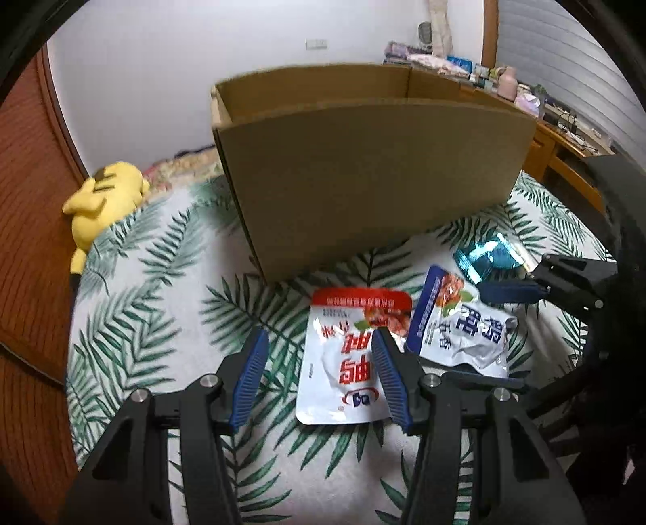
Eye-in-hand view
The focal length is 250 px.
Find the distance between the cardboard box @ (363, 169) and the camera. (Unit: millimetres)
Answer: The scene depth at the cardboard box @ (363, 169) is 132 mm.
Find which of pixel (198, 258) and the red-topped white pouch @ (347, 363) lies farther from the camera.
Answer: Given pixel (198, 258) and the red-topped white pouch @ (347, 363), the farther one from the lens is pixel (198, 258).
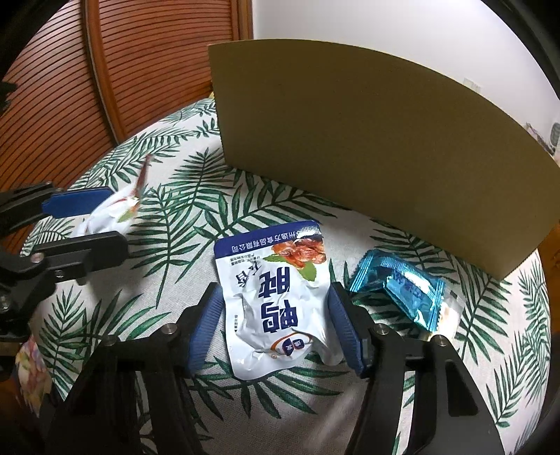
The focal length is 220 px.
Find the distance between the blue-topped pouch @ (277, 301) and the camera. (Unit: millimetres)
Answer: The scene depth at the blue-topped pouch @ (277, 301) is 106 mm.
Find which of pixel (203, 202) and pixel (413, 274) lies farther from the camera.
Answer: Given pixel (203, 202) and pixel (413, 274), the farther one from the lens is pixel (203, 202).
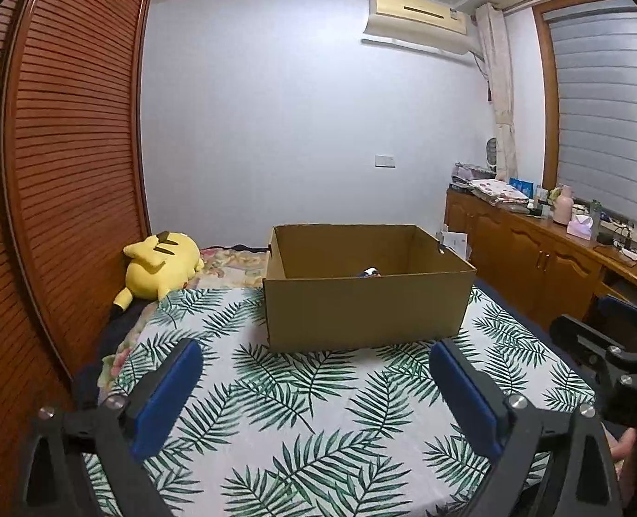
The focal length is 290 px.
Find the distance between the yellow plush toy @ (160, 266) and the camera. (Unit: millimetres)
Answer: The scene depth at the yellow plush toy @ (160, 266) is 913 mm.
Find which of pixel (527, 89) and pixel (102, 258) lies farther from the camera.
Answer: Given pixel (527, 89) and pixel (102, 258), the farther one from the lens is pixel (527, 89).
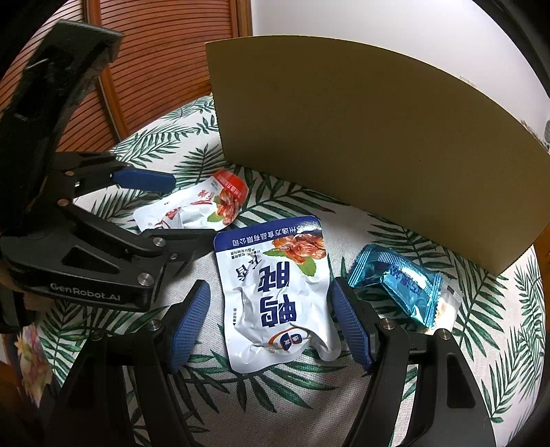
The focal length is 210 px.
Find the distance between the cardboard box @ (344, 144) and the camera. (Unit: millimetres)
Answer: The scene depth at the cardboard box @ (344, 144) is 129 mm.
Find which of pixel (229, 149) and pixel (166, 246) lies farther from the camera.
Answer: Given pixel (229, 149) and pixel (166, 246), the farther one from the lens is pixel (229, 149).
